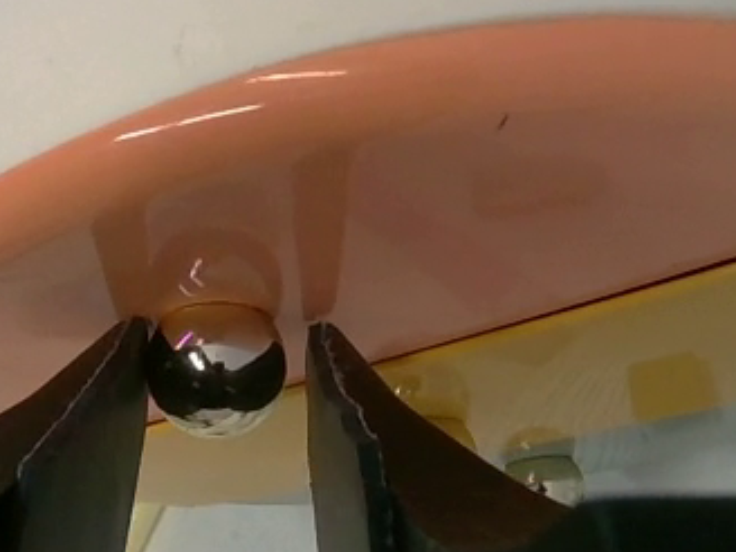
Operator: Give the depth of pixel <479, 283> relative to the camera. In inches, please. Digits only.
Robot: 5.5
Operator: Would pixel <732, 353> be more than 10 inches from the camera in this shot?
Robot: No
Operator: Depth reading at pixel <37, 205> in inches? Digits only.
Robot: 4.4
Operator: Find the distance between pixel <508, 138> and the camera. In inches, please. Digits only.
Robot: 4.2
